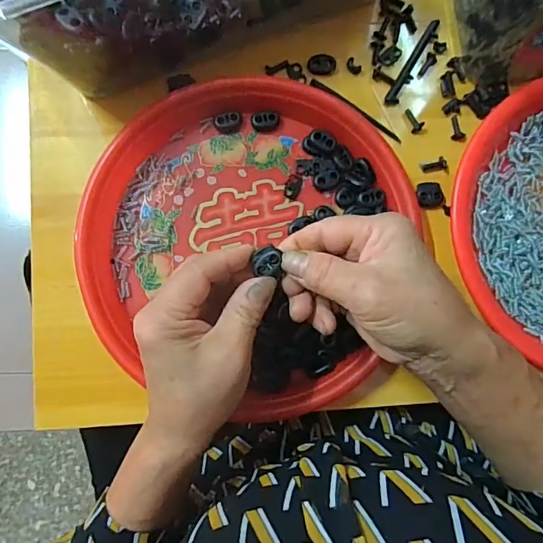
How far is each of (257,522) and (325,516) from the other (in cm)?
3.4

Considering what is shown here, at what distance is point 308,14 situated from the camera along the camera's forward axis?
0.355 meters

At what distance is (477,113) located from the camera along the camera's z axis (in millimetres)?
361

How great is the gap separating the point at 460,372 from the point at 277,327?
0.411ft

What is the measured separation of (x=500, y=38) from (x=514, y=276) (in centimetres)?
18.0

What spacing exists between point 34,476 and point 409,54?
888 millimetres

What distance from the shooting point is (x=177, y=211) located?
342 mm

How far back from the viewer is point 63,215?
34.6cm

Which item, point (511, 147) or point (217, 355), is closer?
point (217, 355)

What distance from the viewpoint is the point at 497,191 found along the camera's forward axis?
1.153 feet

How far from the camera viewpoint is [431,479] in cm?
23.7

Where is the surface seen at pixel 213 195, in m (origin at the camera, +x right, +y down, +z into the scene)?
(-0.045, -0.058, 0.344)

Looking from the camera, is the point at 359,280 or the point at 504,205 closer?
the point at 359,280

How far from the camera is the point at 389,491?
0.759ft

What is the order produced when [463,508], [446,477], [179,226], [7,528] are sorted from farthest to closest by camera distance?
[7,528] > [179,226] > [446,477] > [463,508]

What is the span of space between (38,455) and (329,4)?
85.1 cm

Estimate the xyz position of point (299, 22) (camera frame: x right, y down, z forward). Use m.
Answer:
(0.022, -0.196, 0.355)

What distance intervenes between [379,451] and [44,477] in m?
0.749

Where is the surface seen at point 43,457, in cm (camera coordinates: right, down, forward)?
(-41.1, 33.4, 82.4)

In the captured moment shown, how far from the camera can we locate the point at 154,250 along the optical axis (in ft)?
1.111

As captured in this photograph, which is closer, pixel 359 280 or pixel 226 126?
pixel 359 280

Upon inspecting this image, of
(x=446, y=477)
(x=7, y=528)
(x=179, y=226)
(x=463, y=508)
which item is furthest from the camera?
(x=7, y=528)

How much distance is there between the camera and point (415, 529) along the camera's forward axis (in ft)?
0.699
